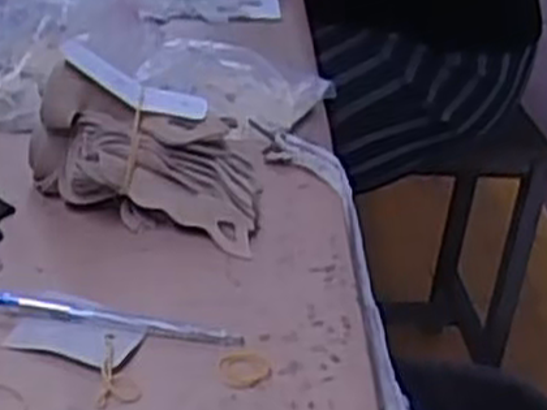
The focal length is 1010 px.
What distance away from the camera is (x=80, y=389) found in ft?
1.617

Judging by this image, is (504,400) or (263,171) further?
(504,400)

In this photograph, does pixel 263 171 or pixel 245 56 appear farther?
pixel 245 56

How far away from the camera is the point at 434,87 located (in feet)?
3.898

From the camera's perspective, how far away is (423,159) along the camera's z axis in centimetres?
125.2

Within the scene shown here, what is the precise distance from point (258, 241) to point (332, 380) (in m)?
0.126

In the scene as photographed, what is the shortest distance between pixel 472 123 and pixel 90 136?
0.718 metres

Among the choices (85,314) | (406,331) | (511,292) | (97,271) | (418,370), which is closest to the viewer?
(85,314)

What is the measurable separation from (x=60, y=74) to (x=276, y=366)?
0.225m

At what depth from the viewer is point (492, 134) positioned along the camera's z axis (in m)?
1.272

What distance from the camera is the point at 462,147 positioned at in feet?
4.160

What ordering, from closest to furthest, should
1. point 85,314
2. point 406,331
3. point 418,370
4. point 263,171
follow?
point 85,314
point 263,171
point 418,370
point 406,331

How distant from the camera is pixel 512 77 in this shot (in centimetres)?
121.5

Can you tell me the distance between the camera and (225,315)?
1.860ft

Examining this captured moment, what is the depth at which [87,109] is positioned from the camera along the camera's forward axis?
2.028 feet

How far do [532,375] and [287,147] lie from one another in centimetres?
117.3

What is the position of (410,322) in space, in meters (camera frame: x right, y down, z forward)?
(0.227, 0.194, 1.697)

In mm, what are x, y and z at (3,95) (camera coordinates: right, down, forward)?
(-211, -85, 779)

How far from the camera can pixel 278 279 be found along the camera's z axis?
590 millimetres

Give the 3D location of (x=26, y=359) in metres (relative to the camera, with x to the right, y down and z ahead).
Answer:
(-0.126, 0.079, 0.510)

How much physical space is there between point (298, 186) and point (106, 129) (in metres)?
0.143

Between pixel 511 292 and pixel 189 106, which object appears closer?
pixel 189 106

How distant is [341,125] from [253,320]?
664 mm
